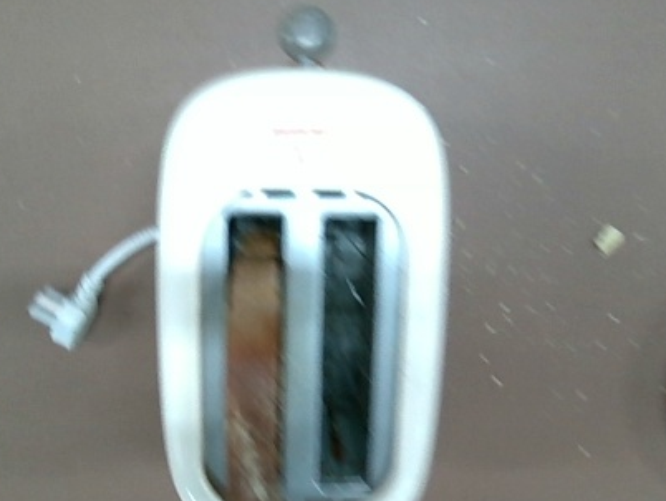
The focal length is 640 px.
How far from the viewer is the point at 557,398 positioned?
46.7 centimetres

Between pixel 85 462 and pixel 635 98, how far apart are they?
456 mm

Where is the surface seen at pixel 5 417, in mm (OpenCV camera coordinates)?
(-234, 119, 437)

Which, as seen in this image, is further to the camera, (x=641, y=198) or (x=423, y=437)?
(x=641, y=198)

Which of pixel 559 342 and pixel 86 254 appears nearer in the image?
pixel 86 254

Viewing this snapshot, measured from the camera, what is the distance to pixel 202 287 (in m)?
0.276

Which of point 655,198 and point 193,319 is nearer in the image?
point 193,319

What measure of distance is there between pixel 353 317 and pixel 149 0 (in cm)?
25.3

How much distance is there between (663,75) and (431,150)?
0.816 ft

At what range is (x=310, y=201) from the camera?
278 millimetres

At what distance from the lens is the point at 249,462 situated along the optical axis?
0.210 metres

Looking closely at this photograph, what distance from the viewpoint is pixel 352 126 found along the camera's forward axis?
272 millimetres

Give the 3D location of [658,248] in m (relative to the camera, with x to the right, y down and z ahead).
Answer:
(0.226, -0.001, 0.458)

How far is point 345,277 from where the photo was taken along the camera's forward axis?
0.960 feet

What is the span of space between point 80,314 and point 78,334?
16mm

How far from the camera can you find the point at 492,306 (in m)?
0.455

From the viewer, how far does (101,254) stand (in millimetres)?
427
